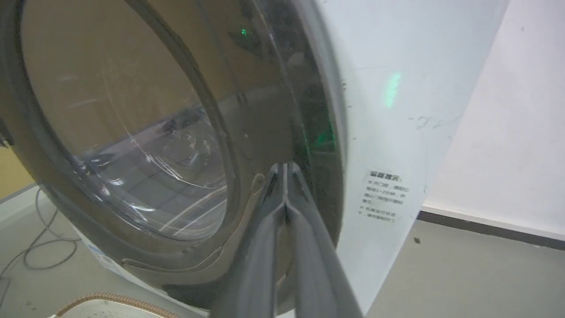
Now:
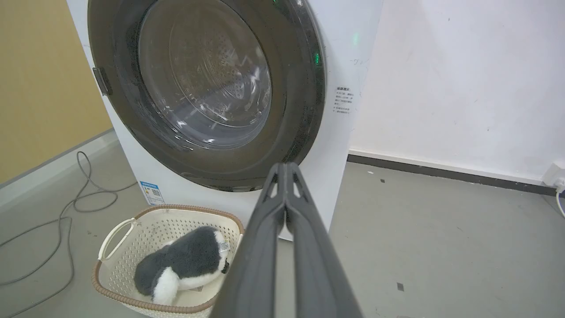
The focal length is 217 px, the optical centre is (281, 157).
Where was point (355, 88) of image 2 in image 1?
[415, 173]
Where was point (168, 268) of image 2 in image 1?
out of view
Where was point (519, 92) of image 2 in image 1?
out of view
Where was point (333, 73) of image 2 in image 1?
[363, 142]
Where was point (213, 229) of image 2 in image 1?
out of view
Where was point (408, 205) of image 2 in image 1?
[453, 282]
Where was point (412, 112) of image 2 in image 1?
[459, 154]
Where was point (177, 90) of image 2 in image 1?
[107, 139]
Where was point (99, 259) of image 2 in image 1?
out of view
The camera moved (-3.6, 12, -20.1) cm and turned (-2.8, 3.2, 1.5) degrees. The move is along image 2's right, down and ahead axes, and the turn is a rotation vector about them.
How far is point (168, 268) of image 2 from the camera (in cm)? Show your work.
In image 1: out of view, so can't triangulate
Depth by eye ≈ 48.6 cm
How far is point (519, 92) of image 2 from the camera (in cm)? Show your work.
In image 1: out of view, so can't triangulate
Depth by eye ≈ 69.6 cm
